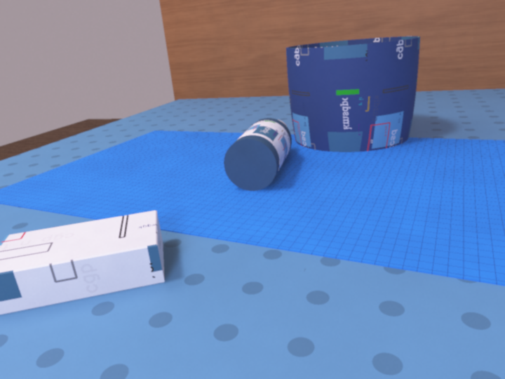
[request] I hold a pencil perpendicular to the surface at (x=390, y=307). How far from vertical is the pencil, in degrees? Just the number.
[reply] 0
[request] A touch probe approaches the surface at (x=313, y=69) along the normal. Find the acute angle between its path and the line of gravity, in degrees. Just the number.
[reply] 89
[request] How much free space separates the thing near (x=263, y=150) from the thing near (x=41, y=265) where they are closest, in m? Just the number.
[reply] 0.104
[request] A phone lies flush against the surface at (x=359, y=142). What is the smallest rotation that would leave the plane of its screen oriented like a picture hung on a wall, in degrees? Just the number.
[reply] 7
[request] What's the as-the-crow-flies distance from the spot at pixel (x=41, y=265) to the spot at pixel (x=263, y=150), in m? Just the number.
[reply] 0.203
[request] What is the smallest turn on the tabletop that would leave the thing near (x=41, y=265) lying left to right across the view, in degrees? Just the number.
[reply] 13
